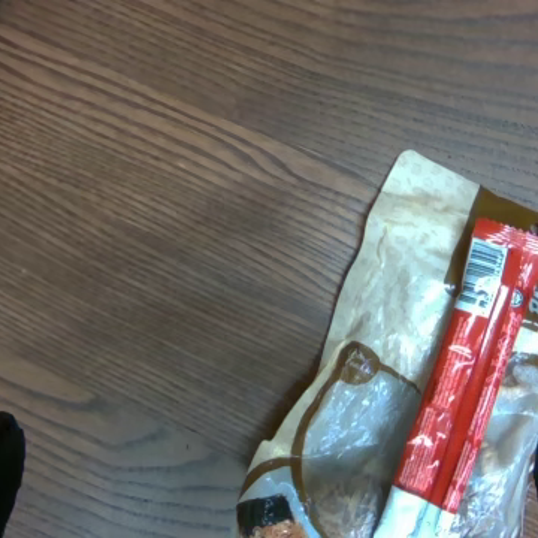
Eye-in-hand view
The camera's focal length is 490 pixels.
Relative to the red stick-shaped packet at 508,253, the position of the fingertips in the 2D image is lower.
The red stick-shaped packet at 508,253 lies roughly 6.4 inches from the fingertips.
